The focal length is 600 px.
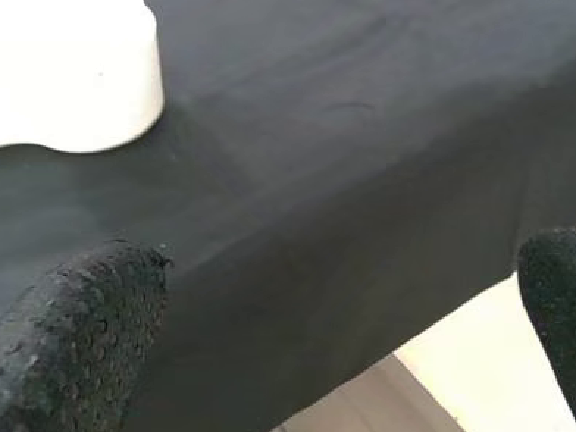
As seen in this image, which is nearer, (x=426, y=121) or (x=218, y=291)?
(x=218, y=291)

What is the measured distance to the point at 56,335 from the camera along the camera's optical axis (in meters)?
0.068

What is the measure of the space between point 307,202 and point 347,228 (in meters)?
0.022

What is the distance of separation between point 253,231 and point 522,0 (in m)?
0.249

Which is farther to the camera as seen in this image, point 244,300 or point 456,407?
point 456,407

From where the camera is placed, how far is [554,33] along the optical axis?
0.344m

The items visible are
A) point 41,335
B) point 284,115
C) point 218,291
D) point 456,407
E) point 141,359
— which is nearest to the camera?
point 41,335

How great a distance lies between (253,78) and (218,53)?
3.1 centimetres

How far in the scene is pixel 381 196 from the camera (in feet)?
0.881

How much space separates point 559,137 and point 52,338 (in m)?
0.319

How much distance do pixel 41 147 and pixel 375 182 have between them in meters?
0.148

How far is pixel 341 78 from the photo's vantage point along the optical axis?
0.312 metres

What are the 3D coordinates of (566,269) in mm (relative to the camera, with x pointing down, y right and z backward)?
(8, 41, -87)

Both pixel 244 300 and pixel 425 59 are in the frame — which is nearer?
pixel 244 300

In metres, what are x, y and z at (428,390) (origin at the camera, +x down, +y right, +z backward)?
(0.259, 0.209, -0.894)

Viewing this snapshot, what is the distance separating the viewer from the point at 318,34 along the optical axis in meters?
0.341

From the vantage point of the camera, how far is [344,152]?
0.898ft

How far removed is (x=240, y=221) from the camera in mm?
243

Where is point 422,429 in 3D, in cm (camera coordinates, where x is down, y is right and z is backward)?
(31.1, 19.5, -87.2)

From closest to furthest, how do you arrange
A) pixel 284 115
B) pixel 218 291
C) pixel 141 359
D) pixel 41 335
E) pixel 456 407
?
pixel 41 335 → pixel 141 359 → pixel 218 291 → pixel 284 115 → pixel 456 407

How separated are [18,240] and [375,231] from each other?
14.8cm

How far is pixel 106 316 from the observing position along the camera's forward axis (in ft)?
0.260

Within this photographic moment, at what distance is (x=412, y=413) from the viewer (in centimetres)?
88.6
